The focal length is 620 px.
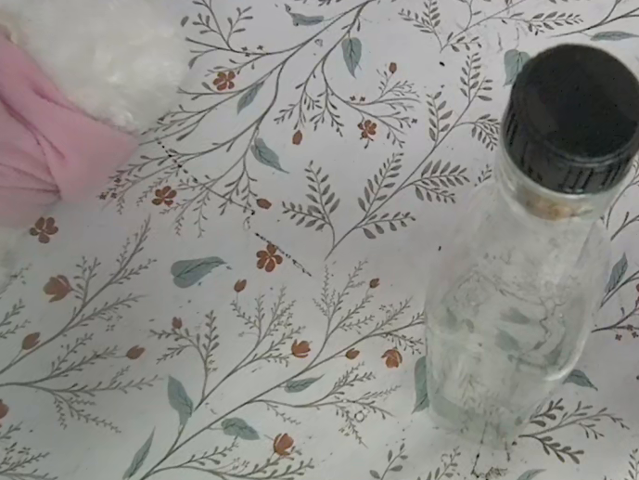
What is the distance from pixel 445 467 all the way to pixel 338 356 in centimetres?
8.7

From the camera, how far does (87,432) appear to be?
0.385m

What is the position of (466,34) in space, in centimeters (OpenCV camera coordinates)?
(10.5, -13.5, 43.8)

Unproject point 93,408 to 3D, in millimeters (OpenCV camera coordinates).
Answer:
(-119, 90, 390)

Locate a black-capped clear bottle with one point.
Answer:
[521,278]

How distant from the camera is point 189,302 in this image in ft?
1.321

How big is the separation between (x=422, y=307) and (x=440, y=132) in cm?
11.5

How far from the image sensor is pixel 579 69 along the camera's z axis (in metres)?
0.119

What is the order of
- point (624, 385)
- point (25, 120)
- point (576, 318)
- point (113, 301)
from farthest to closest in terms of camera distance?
point (113, 301)
point (25, 120)
point (624, 385)
point (576, 318)

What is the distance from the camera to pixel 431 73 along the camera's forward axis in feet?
1.413

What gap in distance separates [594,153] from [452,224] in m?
0.274

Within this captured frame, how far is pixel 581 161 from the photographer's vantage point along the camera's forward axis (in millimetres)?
115

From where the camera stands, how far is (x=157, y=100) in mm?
402

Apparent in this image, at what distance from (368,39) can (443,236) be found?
14.9 centimetres

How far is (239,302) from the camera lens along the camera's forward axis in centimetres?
39.6

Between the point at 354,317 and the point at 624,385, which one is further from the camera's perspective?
the point at 354,317

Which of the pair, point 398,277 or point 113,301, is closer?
point 398,277

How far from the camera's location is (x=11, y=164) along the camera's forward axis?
36.9cm
